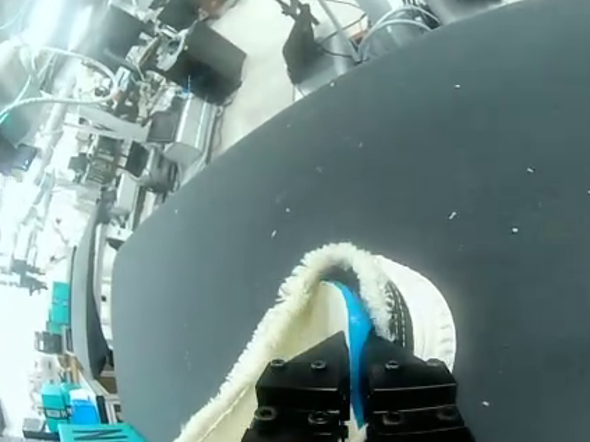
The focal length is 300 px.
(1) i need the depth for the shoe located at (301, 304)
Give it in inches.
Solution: 4.9
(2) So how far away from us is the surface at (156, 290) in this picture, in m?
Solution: 0.338
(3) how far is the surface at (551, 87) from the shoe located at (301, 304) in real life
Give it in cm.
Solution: 17.2
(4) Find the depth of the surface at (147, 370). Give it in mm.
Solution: 333
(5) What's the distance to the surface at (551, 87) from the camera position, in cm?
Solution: 9.9
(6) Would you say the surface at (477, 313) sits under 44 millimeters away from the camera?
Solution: no
